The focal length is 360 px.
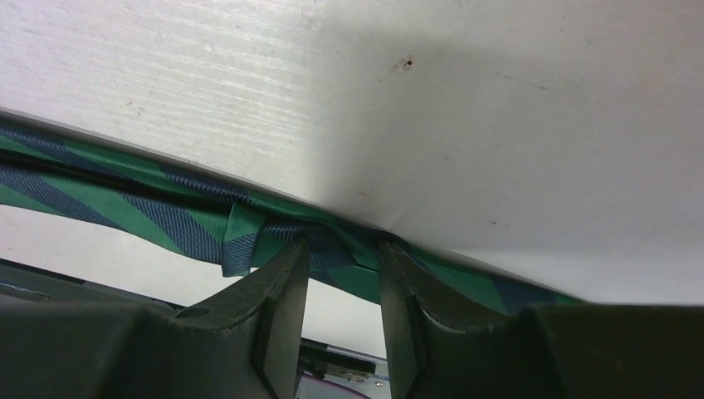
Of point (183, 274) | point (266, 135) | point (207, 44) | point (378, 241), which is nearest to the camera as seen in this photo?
point (207, 44)

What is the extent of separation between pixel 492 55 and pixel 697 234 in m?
0.091

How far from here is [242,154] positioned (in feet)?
0.396

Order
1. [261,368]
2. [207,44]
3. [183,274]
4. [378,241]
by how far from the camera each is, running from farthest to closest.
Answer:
[183,274] > [378,241] > [207,44] > [261,368]

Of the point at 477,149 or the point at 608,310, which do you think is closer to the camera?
the point at 608,310

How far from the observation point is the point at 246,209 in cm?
13.7

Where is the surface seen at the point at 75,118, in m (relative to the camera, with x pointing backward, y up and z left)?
(-0.123, 0.028, 0.095)

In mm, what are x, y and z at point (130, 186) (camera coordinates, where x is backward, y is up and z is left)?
(-136, 5, 83)

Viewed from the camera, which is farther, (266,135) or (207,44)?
(266,135)

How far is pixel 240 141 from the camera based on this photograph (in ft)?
0.379

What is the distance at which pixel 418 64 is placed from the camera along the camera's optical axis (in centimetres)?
8.1

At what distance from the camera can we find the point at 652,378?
0.098 feet

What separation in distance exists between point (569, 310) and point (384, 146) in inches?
2.99

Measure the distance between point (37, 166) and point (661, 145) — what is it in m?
0.200

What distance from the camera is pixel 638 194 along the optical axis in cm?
9.9

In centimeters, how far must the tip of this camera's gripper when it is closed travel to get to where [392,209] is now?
3.1

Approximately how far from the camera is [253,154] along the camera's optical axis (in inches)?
4.70

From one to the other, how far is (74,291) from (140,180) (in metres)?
0.304

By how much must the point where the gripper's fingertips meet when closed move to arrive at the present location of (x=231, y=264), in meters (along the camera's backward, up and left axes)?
(-0.006, -0.010, 0.048)

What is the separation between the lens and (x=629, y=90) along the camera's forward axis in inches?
2.97

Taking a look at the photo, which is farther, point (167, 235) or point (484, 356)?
point (167, 235)

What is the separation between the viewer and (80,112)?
0.119 m

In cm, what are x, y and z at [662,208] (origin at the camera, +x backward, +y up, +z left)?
(-10.2, -0.3, -8.9)

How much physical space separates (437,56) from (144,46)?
0.242 feet

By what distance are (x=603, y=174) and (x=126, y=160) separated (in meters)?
0.153

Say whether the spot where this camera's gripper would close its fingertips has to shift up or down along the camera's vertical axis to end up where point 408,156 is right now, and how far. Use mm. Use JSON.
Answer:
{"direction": "up", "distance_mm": 31}

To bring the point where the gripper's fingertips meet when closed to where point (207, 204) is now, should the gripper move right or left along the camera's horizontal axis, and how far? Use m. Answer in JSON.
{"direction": "left", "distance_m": 0.051}
